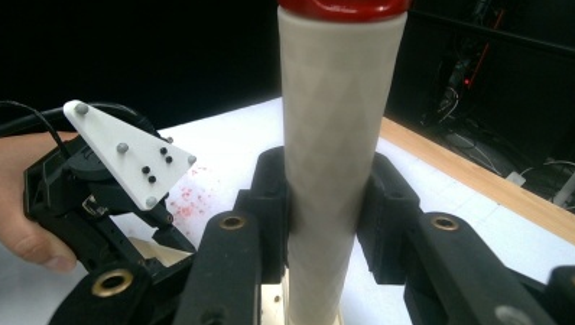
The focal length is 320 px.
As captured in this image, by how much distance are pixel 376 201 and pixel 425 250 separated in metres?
0.02

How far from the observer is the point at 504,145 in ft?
5.52

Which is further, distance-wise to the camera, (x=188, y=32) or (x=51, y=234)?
(x=188, y=32)

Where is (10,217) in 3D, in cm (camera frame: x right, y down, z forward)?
(-17.0, 3.4, 19.5)

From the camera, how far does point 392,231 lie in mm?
77

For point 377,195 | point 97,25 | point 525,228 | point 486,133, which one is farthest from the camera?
point 486,133

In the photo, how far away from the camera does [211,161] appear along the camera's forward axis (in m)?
0.43

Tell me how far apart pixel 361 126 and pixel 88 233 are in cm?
20.7

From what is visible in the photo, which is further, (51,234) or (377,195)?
(51,234)

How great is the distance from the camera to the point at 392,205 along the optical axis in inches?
2.92

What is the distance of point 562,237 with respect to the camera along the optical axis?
37.7cm

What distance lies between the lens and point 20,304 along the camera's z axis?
25.8cm

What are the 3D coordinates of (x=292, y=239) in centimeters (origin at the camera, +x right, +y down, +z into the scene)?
(0.2, 2.4, 9.8)

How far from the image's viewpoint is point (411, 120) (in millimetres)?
1667

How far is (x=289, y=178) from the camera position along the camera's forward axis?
0.09 metres

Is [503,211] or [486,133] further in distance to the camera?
[486,133]

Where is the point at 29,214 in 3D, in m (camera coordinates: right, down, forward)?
(-0.159, 0.032, 0.196)

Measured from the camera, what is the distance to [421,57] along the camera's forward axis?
4.815 feet

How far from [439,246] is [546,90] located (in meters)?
1.84

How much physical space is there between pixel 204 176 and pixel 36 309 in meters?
0.20

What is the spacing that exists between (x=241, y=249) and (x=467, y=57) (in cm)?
202.3

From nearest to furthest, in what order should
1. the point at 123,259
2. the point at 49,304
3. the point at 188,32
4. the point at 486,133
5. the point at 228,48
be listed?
the point at 123,259 → the point at 49,304 → the point at 188,32 → the point at 228,48 → the point at 486,133

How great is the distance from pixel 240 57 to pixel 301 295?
108.8cm
